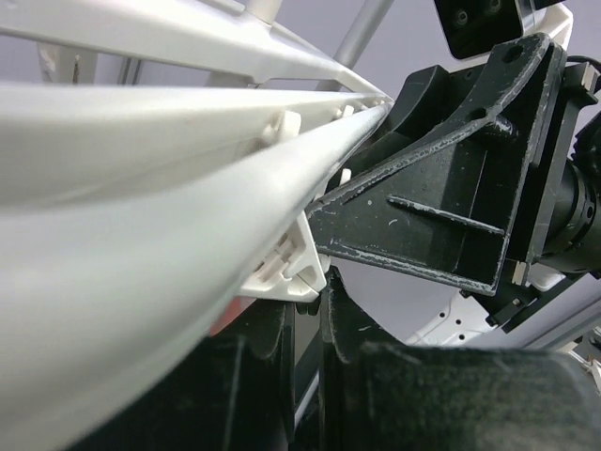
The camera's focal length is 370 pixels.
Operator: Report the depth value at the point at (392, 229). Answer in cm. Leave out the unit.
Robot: 12.6
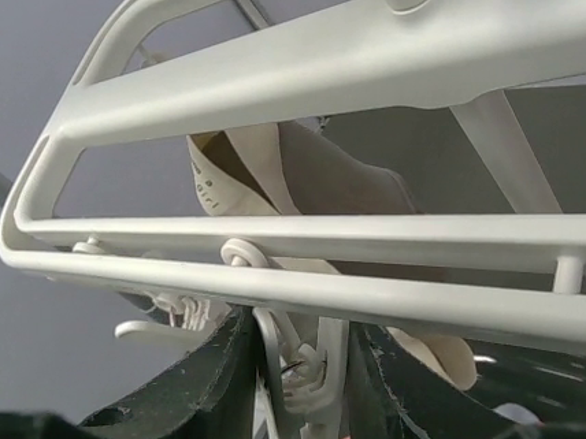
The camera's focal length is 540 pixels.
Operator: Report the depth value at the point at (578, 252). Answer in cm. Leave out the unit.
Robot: 8.2
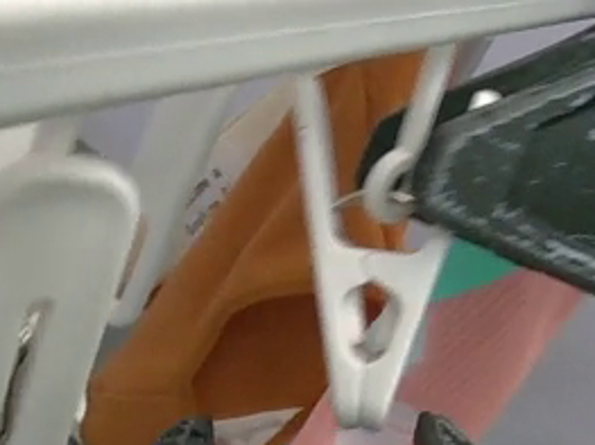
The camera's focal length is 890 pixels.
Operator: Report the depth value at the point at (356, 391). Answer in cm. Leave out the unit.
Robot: 13.8
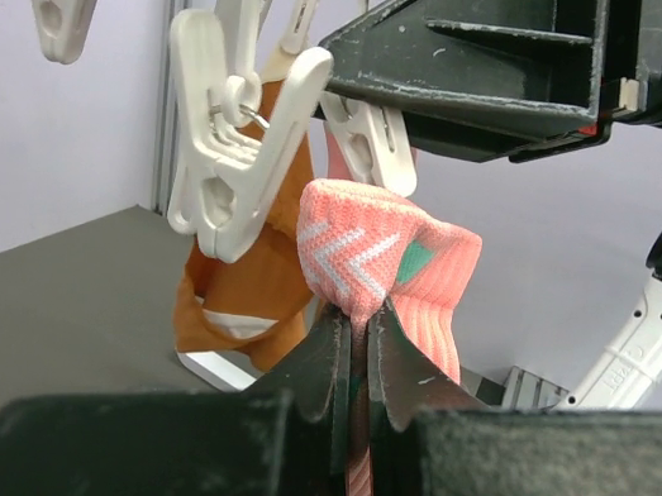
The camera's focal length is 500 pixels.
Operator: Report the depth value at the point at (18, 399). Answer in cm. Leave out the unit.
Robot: 55.4
